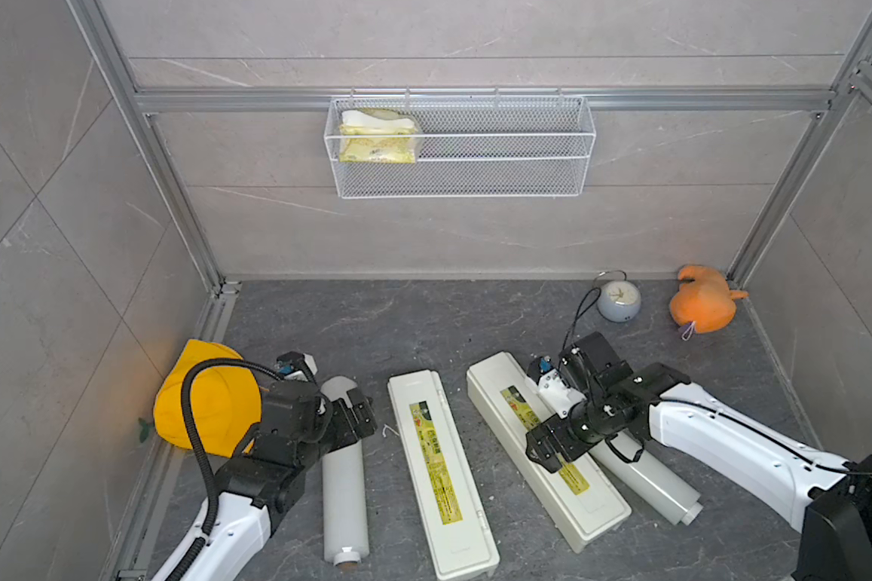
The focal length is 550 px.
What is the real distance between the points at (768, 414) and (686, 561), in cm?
34.6
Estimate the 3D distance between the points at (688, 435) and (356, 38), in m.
0.756
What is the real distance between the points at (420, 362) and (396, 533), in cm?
33.5
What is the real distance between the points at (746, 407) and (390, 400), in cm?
66.3
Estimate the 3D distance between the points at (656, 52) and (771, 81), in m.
0.211
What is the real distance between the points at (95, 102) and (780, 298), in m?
1.310
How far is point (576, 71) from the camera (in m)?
0.909
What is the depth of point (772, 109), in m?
0.961
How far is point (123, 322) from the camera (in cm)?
94.2
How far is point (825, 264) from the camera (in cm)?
101.2
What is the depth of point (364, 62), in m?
0.897
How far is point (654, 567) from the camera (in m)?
0.842
